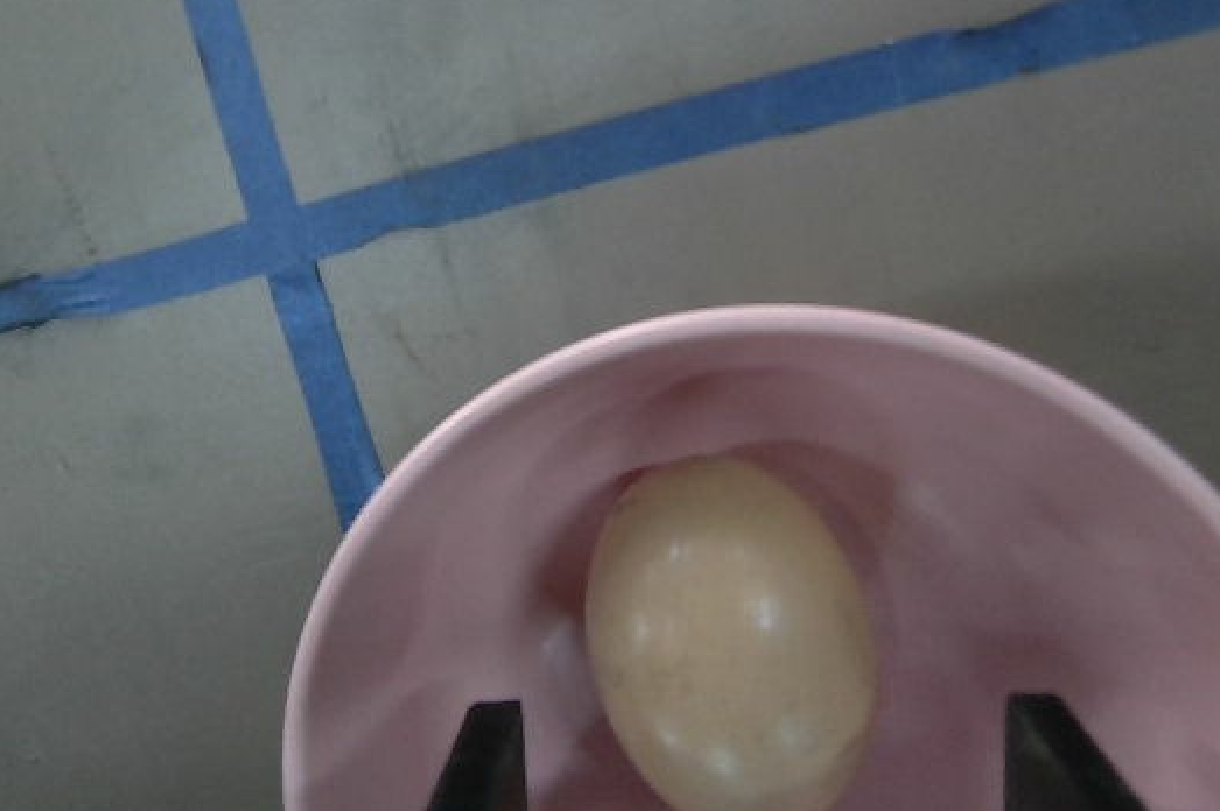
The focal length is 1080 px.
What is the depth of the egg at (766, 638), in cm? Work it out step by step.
True size ≈ 4.2 cm
Opposite edges: (598, 686), (865, 610)
Size in pixels = √((865 − 598)² + (686 − 610)²) = 278 px
Distance = focal length × true size ÷ size in pixels = 1080 × 4.2 ÷ 278 = 16.3 cm
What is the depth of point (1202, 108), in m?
0.166
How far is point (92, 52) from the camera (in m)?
0.196
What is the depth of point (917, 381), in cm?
14.7
